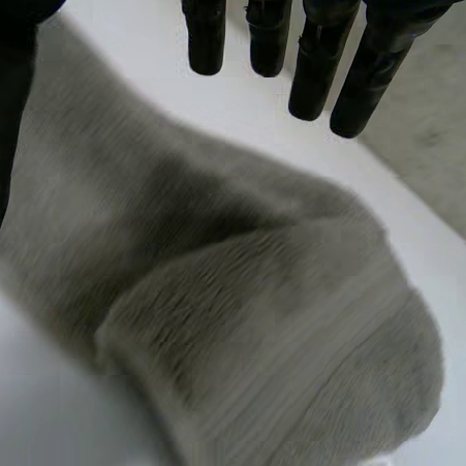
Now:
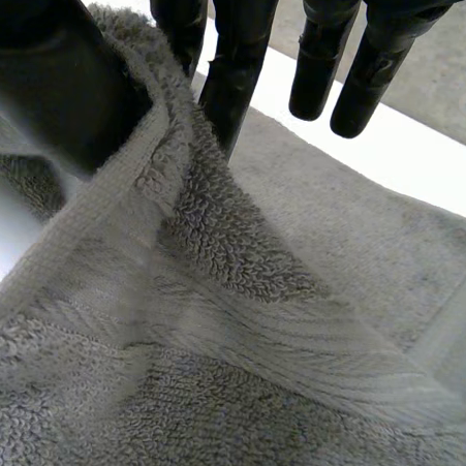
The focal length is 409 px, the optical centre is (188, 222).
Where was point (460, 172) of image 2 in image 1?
[373, 187]
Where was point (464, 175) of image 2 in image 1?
[376, 190]
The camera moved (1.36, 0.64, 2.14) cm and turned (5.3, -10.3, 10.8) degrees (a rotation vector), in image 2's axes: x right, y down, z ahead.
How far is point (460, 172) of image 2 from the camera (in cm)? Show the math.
In image 1: (373, 187)
Lens distortion: small
Without the rotation = (373, 187) rotated by (-5.3, 10.3, -10.8) degrees = (460, 178)
Parallax in y = 178 - 172 = 6 px, too small to triangulate
Depth by eye ≈ 50.6 cm
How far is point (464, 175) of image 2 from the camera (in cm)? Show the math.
In image 1: (376, 190)
Lens distortion: small
Without the rotation = (376, 190) rotated by (-5.3, 10.3, -10.8) degrees = (465, 181)
Parallax in y = 181 - 175 = 6 px, too small to triangulate
Depth by eye ≈ 50.3 cm
